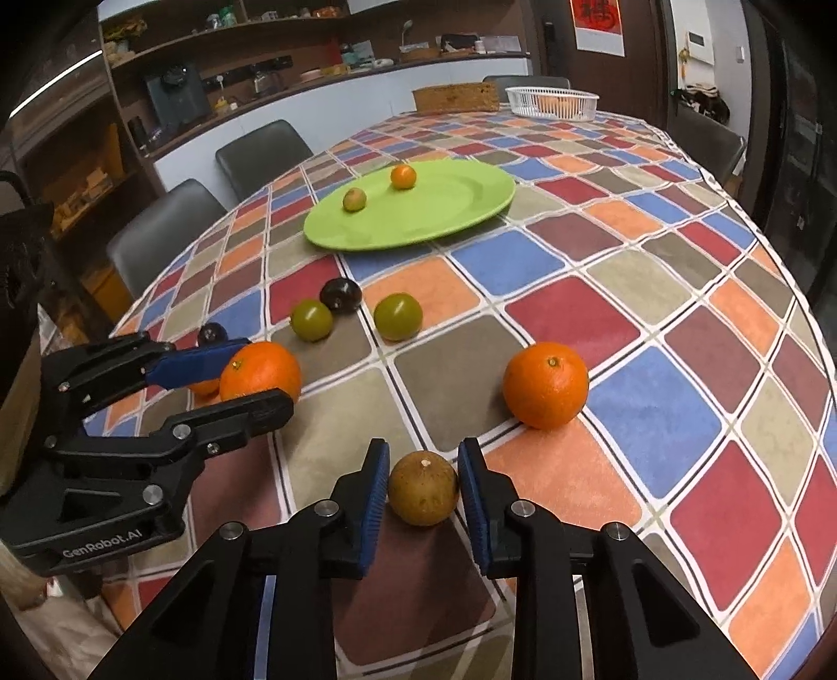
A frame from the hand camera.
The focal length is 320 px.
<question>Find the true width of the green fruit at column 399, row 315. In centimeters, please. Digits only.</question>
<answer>2.8</answer>
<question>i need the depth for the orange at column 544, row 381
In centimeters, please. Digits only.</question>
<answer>12.6</answer>
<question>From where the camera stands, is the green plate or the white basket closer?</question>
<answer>green plate</answer>
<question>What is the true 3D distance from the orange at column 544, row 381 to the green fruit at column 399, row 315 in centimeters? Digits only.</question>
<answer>9.1</answer>
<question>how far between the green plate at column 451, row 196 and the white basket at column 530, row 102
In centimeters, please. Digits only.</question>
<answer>61.4</answer>
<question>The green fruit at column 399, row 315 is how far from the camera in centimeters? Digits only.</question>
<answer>18.1</answer>
